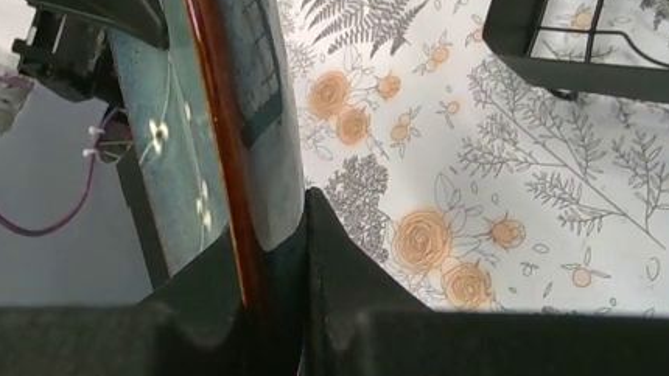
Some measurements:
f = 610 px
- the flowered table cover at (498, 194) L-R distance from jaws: 121 mm right.
